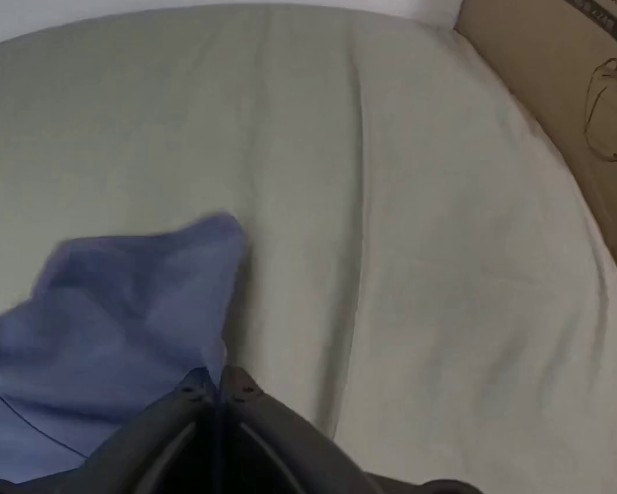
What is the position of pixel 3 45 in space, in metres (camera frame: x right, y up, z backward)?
(-0.607, 0.440, -0.393)

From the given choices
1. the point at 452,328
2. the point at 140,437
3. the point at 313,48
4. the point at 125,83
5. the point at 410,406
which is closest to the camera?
the point at 140,437

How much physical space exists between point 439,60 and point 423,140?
247 mm

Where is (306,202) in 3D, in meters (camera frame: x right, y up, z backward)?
(-0.001, 0.034, -0.258)

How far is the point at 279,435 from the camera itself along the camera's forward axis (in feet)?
0.239

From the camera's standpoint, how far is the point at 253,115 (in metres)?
0.309

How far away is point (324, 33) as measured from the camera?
45.0cm

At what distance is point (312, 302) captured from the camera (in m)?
0.216

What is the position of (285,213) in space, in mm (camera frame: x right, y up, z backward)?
(-17, 25, -250)

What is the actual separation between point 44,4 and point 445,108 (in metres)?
0.750

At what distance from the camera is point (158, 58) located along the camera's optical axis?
1.175 feet

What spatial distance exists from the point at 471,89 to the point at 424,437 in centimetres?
45.1

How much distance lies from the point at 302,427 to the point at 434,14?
793 mm

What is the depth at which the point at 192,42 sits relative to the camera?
39.0 centimetres

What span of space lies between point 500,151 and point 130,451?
1.408 ft

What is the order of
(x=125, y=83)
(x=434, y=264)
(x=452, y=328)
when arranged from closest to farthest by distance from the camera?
(x=452, y=328) < (x=434, y=264) < (x=125, y=83)

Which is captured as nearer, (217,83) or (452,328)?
(452,328)

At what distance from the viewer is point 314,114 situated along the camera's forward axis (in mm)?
322

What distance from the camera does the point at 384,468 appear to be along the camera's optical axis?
0.170 meters

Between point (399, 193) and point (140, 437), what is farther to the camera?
point (399, 193)

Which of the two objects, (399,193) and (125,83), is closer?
(399,193)

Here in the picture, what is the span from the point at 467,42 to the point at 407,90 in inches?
13.88

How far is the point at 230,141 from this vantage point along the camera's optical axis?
283 millimetres
